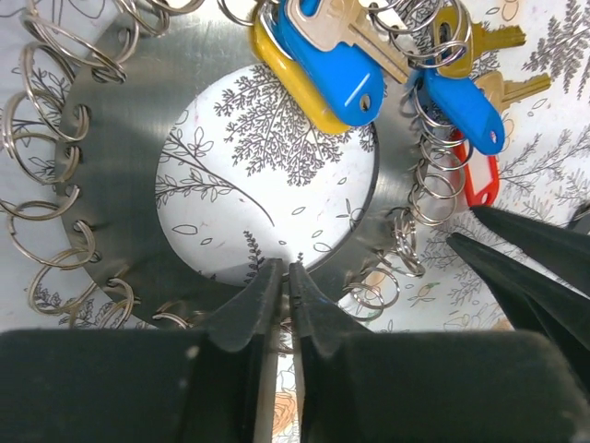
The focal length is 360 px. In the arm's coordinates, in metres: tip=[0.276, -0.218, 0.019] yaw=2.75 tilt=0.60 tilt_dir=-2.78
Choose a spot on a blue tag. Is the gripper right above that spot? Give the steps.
Blue tag: pixel (459, 99)
Where the gripper would land: (282, 266)
Error right in the picture: about 0.067 m
Error up in the picture: about 0.065 m
Picture right, in the arm's axes = (cos(yaw), sin(yaw)) = (cos(2.75), sin(2.75)) = (-0.924, 0.382)
Picture up, in the arm's axes = (-sin(yaw), cos(yaw)) = (-0.382, -0.924)
Move = error right * picture right + error up * picture up = 0.067 * (-0.924, 0.382) + 0.065 * (-0.382, -0.924) = (-0.087, -0.034) m
Goal = tip + move = (0.276, -0.218) + (-0.087, -0.034) = (0.189, -0.252) m
Length of the move = sqrt((-0.087)^2 + (-0.034)^2) = 0.093 m
Lined up (within 0.02 m)? 0.093 >= 0.02, so no
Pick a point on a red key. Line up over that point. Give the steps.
Red key: pixel (482, 175)
Where the gripper would land: (282, 266)
Error right in the picture: about 0.105 m
Error up in the picture: about 0.026 m
Picture right, in the arm's axes = (cos(yaw), sin(yaw)) = (cos(2.75), sin(2.75)) = (-0.924, 0.382)
Picture up, in the arm's axes = (-sin(yaw), cos(yaw)) = (-0.382, -0.924)
Move = error right * picture right + error up * picture up = 0.105 * (-0.924, 0.382) + 0.026 * (-0.382, -0.924) = (-0.107, 0.016) m
Goal = tip + move = (0.276, -0.218) + (-0.107, 0.016) = (0.169, -0.202) m
Length of the move = sqrt((-0.107)^2 + 0.016^2) = 0.108 m
Lined up to begin with (within 0.02 m)? 0.108 >= 0.02, so no
